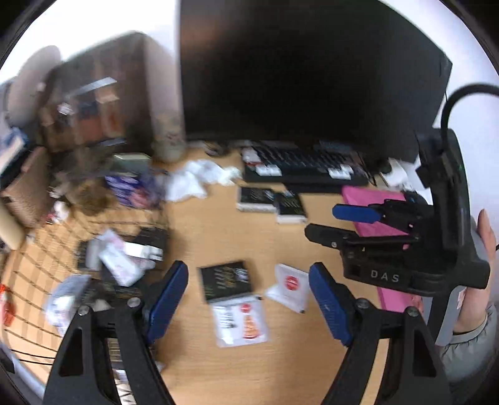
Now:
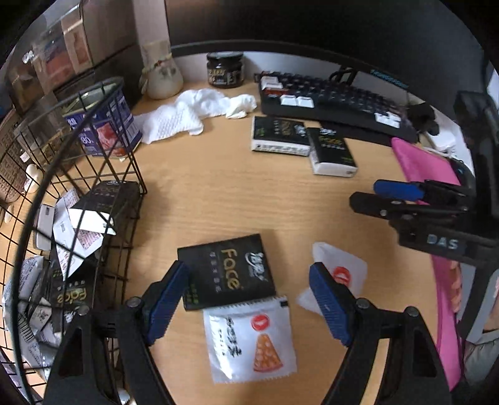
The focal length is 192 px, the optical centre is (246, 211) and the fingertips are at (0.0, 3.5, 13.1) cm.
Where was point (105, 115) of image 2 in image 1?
[139, 180]
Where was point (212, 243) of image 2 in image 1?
[217, 265]
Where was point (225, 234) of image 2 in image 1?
[223, 261]
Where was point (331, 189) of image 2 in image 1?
[288, 232]
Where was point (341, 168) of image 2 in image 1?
[296, 218]
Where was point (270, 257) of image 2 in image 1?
[250, 273]
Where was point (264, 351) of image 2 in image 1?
[247, 325]
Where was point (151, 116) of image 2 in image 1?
[168, 181]
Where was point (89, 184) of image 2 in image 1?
[124, 226]
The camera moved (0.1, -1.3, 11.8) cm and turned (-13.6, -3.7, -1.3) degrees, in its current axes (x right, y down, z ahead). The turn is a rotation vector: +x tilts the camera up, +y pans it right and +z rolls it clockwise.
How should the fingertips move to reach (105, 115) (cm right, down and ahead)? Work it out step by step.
Match in image 1: (139, 180)
Lens distortion: too large to triangulate
Depth by eye ≈ 14.1 cm
Right of the camera ≈ -14.8 cm
Down from the camera ≈ -10.1 cm
From the fingertips = (right, down, depth) − fingertips = (-14.8, -10.1, 14.1) − (0.0, 3.5, 13.1) = (-14.8, -13.6, 1.0) cm
Between the fingers? no
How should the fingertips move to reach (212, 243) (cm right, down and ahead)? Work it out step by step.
Match in image 1: (217, 265)
Lens distortion: too large to triangulate
Depth by eye ≈ 13.1 cm
Right of the camera = (x − centre x) × depth ÷ focal length = (212 − 246) × 13.1 ÷ 192 = -2.3 cm
Down from the camera = (y − centre y) × depth ÷ focal length = (243 − 211) × 13.1 ÷ 192 = 2.2 cm
From the fingertips = (right, down, depth) − fingertips = (-2.3, 2.2, 13.1) − (0.0, 3.5, 13.1) = (-2.3, -1.3, 0.0) cm
Between the fingers? maybe
